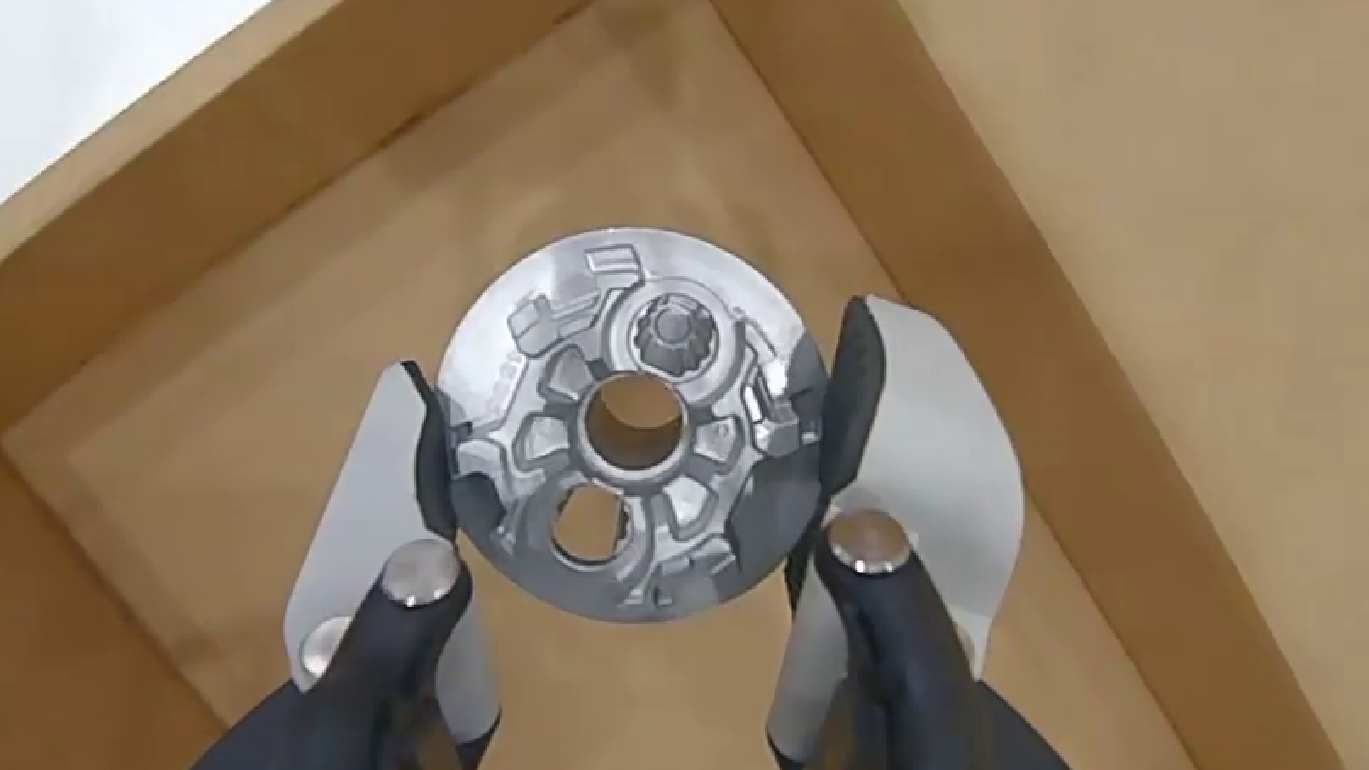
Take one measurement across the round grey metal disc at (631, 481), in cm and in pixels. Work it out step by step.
Physical size: about 5.9 cm
Edges: (631, 228), (631, 623)
Apparent size = 623 - 228 = 395 px
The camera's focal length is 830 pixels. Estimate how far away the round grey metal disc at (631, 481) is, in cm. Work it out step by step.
Distance = focal length * physical size / apparent size = 830 * 5.9 / 395 = 12.4 cm
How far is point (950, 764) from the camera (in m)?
0.068
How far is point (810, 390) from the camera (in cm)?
12.2
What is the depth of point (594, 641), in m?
0.213
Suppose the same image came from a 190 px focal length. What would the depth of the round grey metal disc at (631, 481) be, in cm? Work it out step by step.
Distance = focal length * physical size / apparent size = 190 * 5.9 / 395 = 2.8 cm
